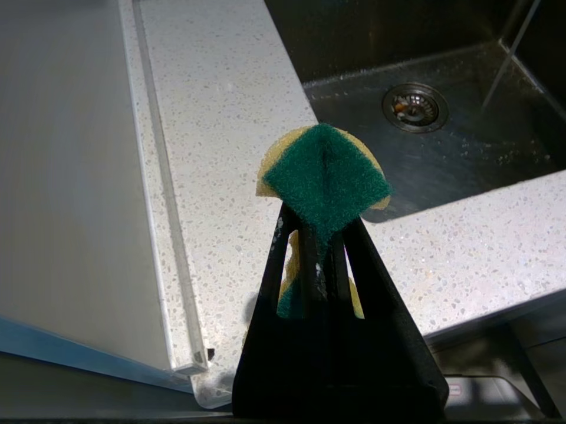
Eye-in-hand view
Input: which one is more distant pixel column 460, row 136 or pixel column 214, row 322
Use a full sentence.
Output: Of pixel column 460, row 136 and pixel column 214, row 322, the more distant from the viewpoint is pixel column 460, row 136.
Input: Is pixel column 197, row 231 more remote from the camera than pixel column 503, row 33? Yes or no?
Output: No.
Input: Estimate the camera's range to pixel column 180, row 272. [metres] Roughly is fine. Use a full sentence.
Output: Seen from the camera, pixel column 180, row 272 lies at a depth of 0.31 m.
Input: Find the distance between pixel column 180, row 272 and pixel column 231, row 274. [metres] Roughly is fine. Use a full sentence.
Output: The straight-line distance between pixel column 180, row 272 and pixel column 231, row 274 is 0.04 m.
